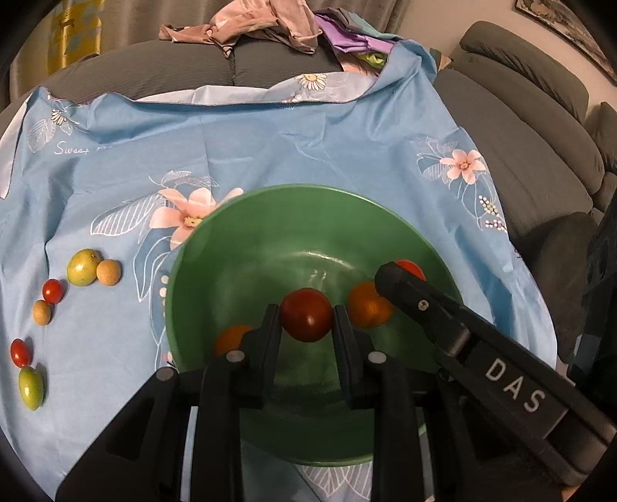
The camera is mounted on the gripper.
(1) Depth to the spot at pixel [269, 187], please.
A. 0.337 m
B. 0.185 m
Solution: B.
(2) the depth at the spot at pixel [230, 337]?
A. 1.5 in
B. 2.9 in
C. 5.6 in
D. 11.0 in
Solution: C.
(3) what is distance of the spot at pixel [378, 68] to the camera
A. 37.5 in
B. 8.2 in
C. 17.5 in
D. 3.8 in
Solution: C.
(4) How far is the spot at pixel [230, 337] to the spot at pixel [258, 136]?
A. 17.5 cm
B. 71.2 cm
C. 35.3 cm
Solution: C.
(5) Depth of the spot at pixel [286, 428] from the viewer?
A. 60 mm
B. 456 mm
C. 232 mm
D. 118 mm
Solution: D.
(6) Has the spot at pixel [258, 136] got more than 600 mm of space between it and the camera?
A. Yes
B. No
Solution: B.
